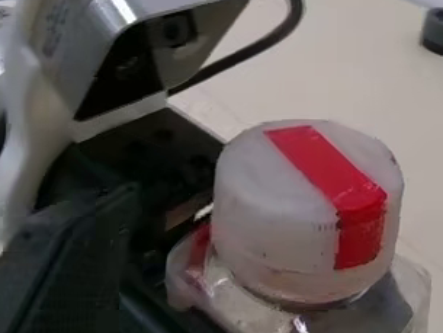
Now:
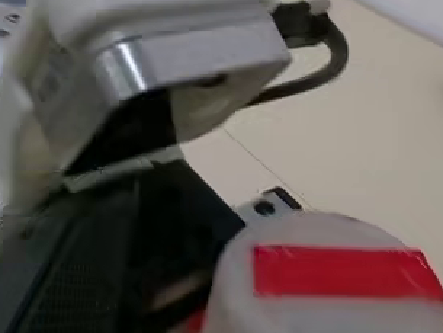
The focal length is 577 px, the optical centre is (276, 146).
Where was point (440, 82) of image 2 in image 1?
[413, 35]
